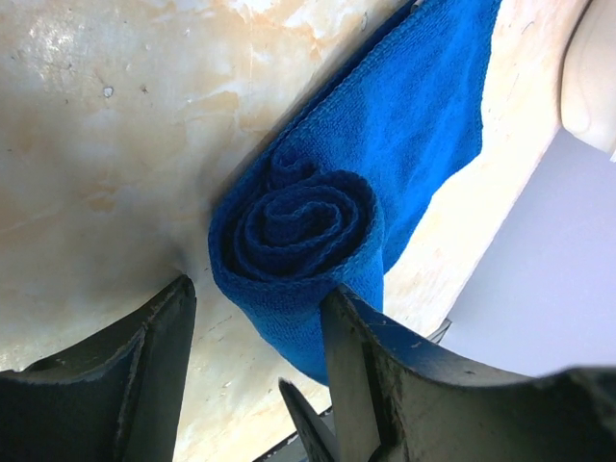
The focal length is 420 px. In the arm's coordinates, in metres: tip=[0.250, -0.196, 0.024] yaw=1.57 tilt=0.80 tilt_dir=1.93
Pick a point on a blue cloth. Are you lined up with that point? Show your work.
Blue cloth: at (320, 212)
Going straight down, the gripper lands at: (254, 285)
Error right in the picture ≈ 0.018 m
Error up in the picture ≈ 0.028 m
Picture right, in the arm's axes = (cos(yaw), sin(yaw)) = (cos(1.57), sin(1.57)) = (0.001, 1.000)
Picture up, in the arm's axes = (-sin(yaw), cos(yaw)) = (-1.000, 0.001)
Move = error right * picture right + error up * picture up = 0.018 * (0.001, 1.000) + 0.028 * (-1.000, 0.001) = (-0.028, 0.018) m
Goal = tip + move = (0.250, -0.196) + (-0.028, 0.018) = (0.222, -0.178) m
Length of the move = sqrt((-0.028)^2 + 0.018^2) = 0.033 m
Lined up (within 0.02 m)? 0.033 >= 0.02, so no
